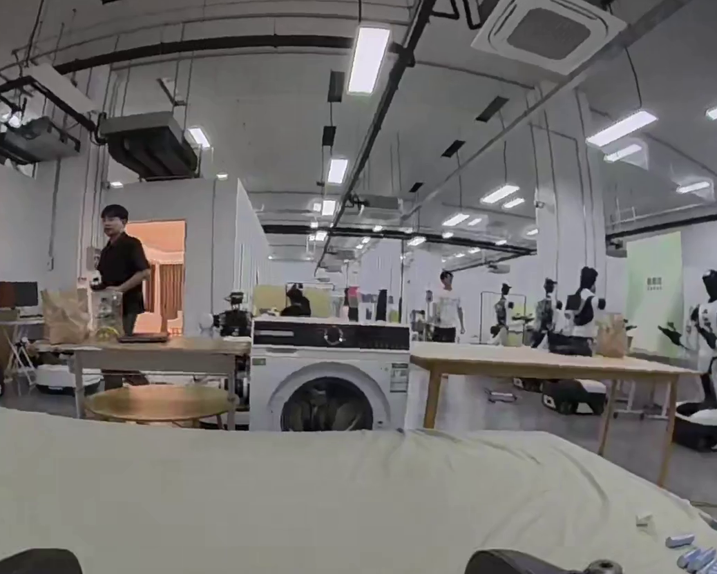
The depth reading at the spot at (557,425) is 3.33 meters.
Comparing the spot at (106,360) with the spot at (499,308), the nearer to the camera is the spot at (106,360).
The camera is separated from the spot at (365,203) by 8.66 meters.
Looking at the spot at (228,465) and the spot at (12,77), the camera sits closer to the spot at (228,465).
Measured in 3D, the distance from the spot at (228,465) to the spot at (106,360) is 1.06 meters.
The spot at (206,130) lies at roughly 8.38 meters from the camera.
